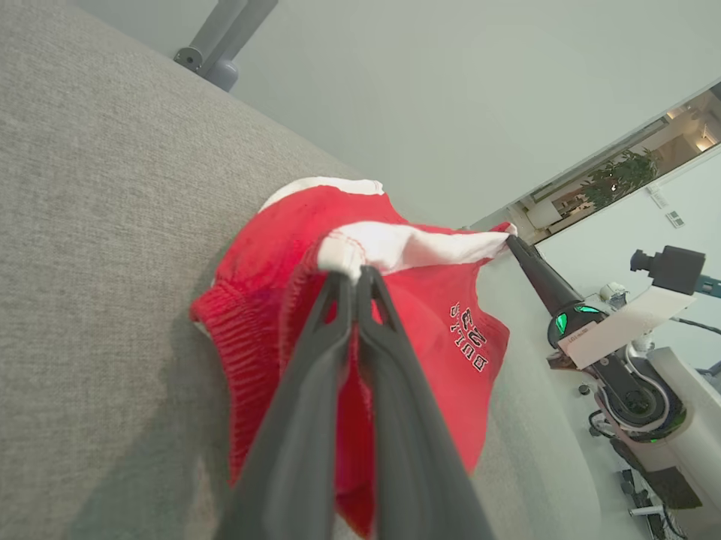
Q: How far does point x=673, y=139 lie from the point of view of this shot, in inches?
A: 143 inches
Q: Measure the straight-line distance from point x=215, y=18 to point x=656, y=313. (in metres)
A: 0.59 metres
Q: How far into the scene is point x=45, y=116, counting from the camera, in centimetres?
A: 14 centimetres
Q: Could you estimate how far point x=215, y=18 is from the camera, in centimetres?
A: 48 centimetres
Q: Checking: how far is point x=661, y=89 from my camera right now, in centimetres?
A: 93 centimetres
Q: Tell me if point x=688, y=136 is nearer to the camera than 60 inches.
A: no
